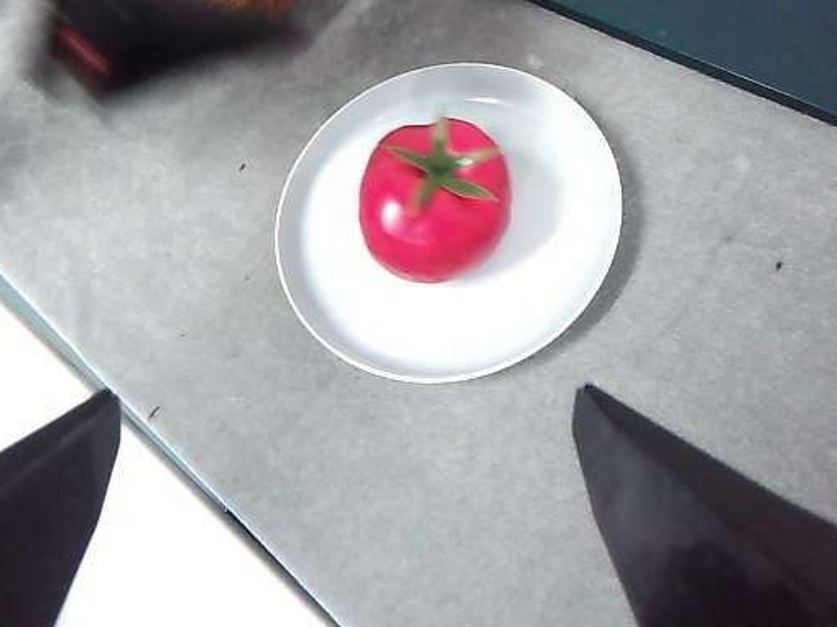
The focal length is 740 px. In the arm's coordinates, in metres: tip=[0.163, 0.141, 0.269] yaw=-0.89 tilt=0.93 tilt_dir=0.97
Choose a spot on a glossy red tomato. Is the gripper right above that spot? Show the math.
Glossy red tomato: at (434, 190)
Where the gripper would land: (545, 558)
Gap right in the image ≈ -0.023 m
Gap up in the image ≈ 0.153 m
Image right, in the arm's axes = (cos(yaw), sin(yaw)) = (cos(-0.89), sin(-0.89)) = (0.629, -0.777)
Image up, in the arm's axes = (-sin(yaw), cos(yaw)) = (0.777, 0.629)
Move = gap right * image right + gap up * image up = -0.023 * (0.629, -0.777) + 0.153 * (0.777, 0.629) = (0.104, 0.114) m
New position = tip + move = (0.163, 0.141) + (0.104, 0.114) = (0.267, 0.255) m
Length of the move = sqrt(0.104^2 + 0.114^2) = 0.154 m
Lined up (within 0.02 m)? 0.154 >= 0.02, so no
